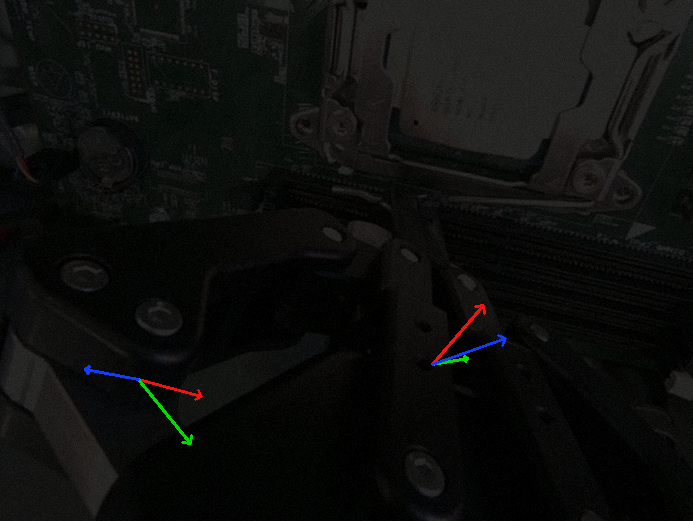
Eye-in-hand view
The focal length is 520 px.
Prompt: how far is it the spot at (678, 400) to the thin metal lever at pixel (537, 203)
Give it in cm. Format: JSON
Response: {"value_cm": 8.8}

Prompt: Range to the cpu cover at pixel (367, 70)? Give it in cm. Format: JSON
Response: {"value_cm": 13.4}

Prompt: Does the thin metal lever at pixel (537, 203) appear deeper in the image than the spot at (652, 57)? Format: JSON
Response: {"value": true}

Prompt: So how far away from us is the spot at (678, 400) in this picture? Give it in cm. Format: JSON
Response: {"value_cm": 17.1}

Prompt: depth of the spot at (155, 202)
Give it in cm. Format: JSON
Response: {"value_cm": 18.7}

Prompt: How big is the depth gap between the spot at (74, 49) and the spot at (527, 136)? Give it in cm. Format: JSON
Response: {"value_cm": 2.7}

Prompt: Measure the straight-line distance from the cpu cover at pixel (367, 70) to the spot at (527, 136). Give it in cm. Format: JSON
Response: {"value_cm": 4.5}

